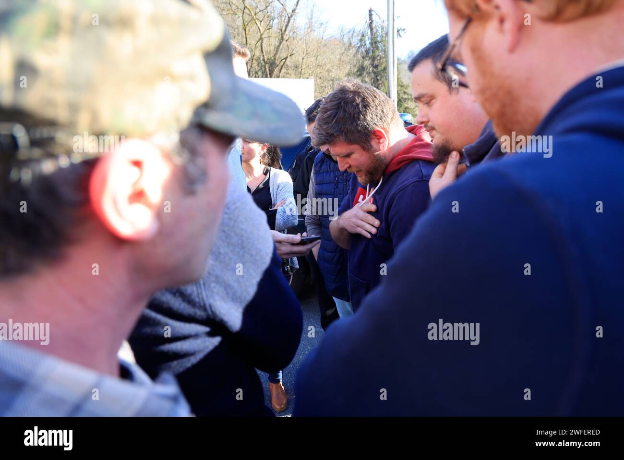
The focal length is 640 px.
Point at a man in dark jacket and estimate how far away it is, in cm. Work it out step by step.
Position in the image: (372, 166)
Edges: (366, 85), (378, 283)
Size in the image = √((378 − 366)² + (283 − 85)²) = 198 px
Real size ≈ 50.1 cm
Depth = focal length × real size / size in the image = 640 × 50.1 / 198 = 161.9 cm
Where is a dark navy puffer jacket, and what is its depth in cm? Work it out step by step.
Position in the image: (329, 207)
Edges: (324, 153), (336, 297)
Size in the image = √((336 − 324)² + (297 − 153)²) = 144 px
Real size ≈ 44.2 cm
Depth = focal length × real size / size in the image = 640 × 44.2 / 144 = 196.4 cm
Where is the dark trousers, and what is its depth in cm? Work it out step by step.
Position in the image: (322, 294)
Edges: (309, 252), (330, 323)
Size in the image = √((330 − 309)² + (323 − 252)²) = 74 px
Real size ≈ 24.7 cm
Depth = focal length × real size / size in the image = 640 × 24.7 / 74 = 213.6 cm
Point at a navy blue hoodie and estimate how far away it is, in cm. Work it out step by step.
Position in the image: (389, 212)
Edges: (353, 308), (426, 131)
Size in the image = √((426 − 353)² + (308 − 131)²) = 191 px
Real size ≈ 46.0 cm
Depth = focal length × real size / size in the image = 640 × 46.0 / 191 = 154.1 cm
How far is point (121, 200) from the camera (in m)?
0.787
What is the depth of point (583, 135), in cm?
80.2
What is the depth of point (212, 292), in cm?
101.2
